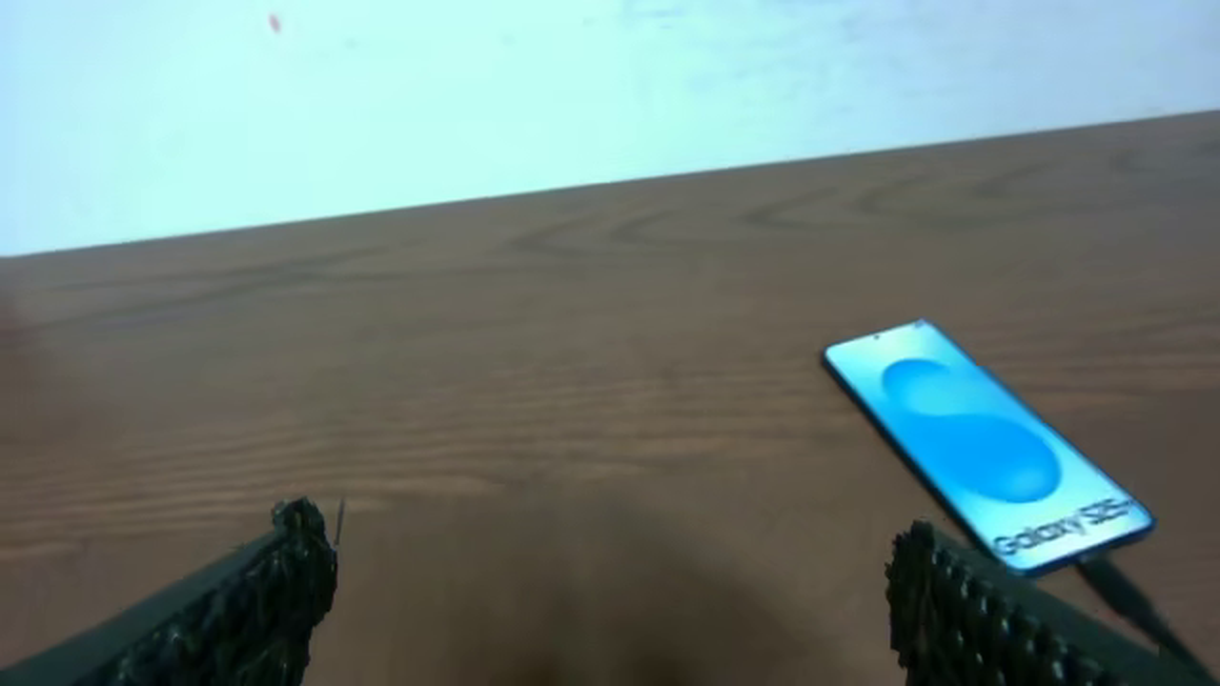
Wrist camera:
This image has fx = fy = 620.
[request] Measure the phone for me, longest side.
[reply] 15.1 cm
[request] From this vantage point, how far off is the phone?
[reply] 26.8 cm
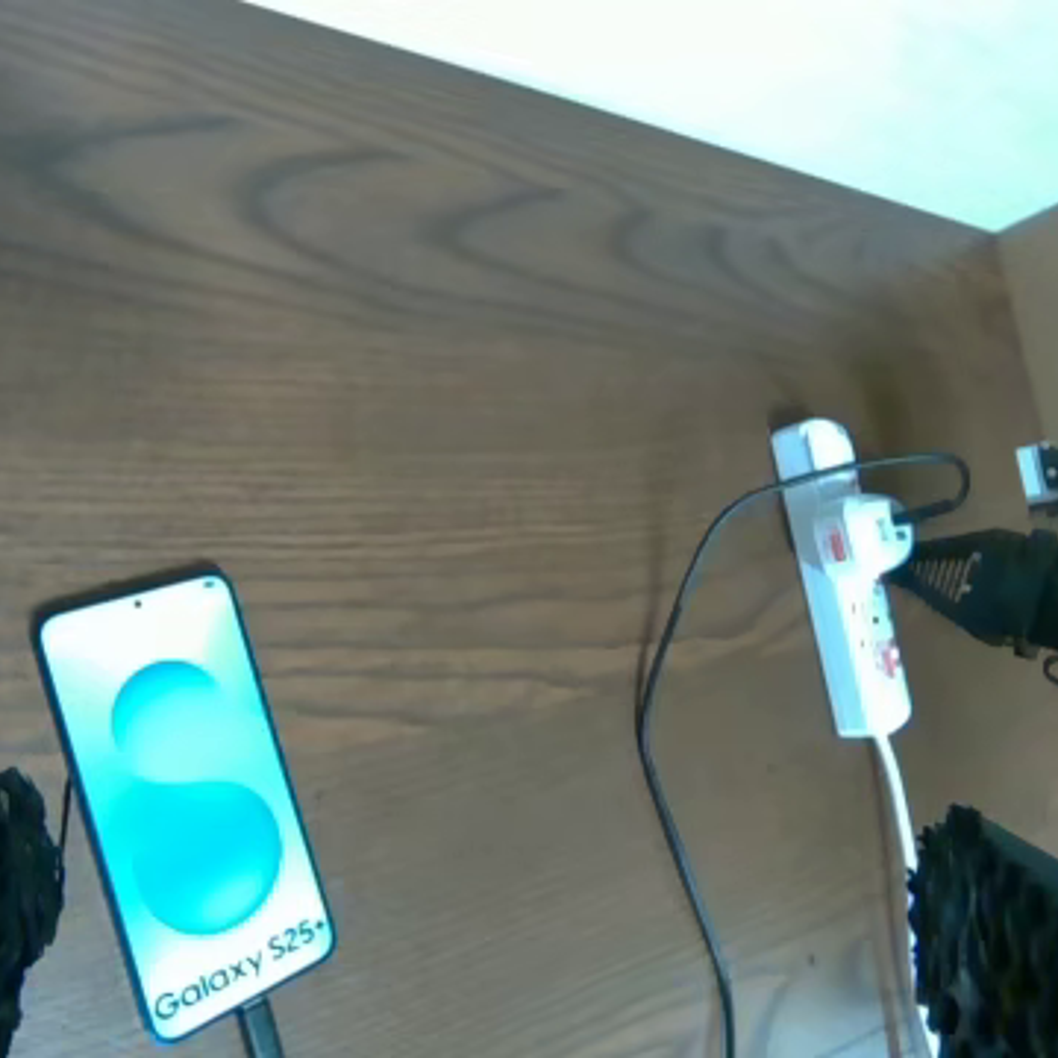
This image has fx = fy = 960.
[request] From this vantage point, how far off is the white adapter?
[reply] 57.4 cm
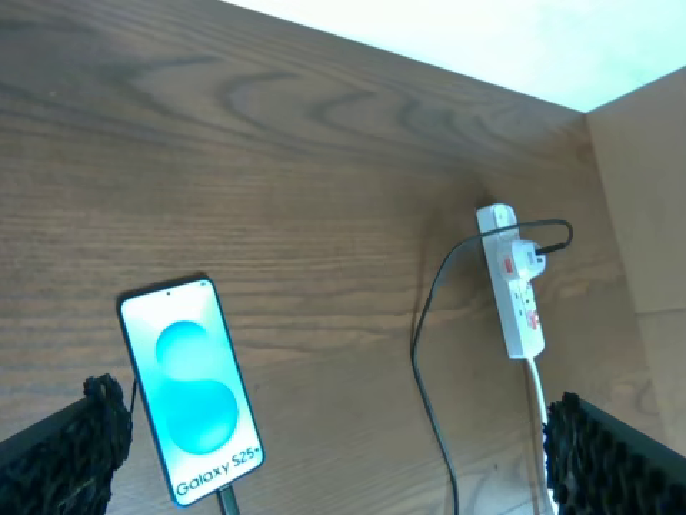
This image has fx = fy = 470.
[request] From this vantage point, how far off is the phone?
[reply] 35.2 cm
